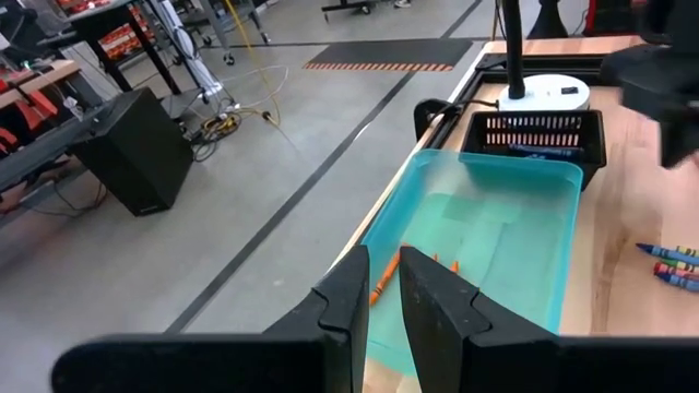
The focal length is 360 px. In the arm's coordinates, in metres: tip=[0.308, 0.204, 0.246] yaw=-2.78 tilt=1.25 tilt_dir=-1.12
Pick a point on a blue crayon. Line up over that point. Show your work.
Blue crayon: pixel (653, 250)
Going straight down, the gripper lands: below the image
Offset right in the image ≈ 0.225 m
Offset up in the image ≈ 0.161 m
Image right, in the arm's axes = (cos(yaw), sin(yaw)) = (cos(-2.78), sin(-2.78)) = (-0.935, -0.354)
Image up, in the arm's axes = (-sin(yaw), cos(yaw)) = (0.354, -0.935)
Move = offset right · image right + offset up · image up = 0.225 · (-0.935, -0.354) + 0.161 · (0.354, -0.935) = (-0.153, -0.230) m
New position = tip + move = (0.308, 0.204) + (-0.153, -0.230) = (0.155, -0.026) m
Length of the move = √((-0.153)² + (-0.230)²) = 0.276 m
Lined up before the move (within 0.02 m)? 0.276 ≥ 0.02, so no
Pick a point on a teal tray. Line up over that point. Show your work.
Teal tray: pixel (478, 207)
Going straight down, the gripper lands: below the image
Offset right in the image ≈ 0.087 m
Offset up in the image ≈ 0.263 m
Image right, in the arm's axes = (cos(yaw), sin(yaw)) = (cos(-2.78), sin(-2.78)) = (-0.935, -0.354)
Image up, in the arm's axes = (-sin(yaw), cos(yaw)) = (0.354, -0.935)
Move = offset right · image right + offset up · image up = 0.087 · (-0.935, -0.354) + 0.263 · (0.354, -0.935) = (0.012, -0.277) m
New position = tip + move = (0.308, 0.204) + (0.012, -0.277) = (0.320, -0.073) m
Length of the move = √(0.012² + (-0.277)²) = 0.277 m
Lined up before the move (within 0.02 m)? 0.277 ≥ 0.02, so no
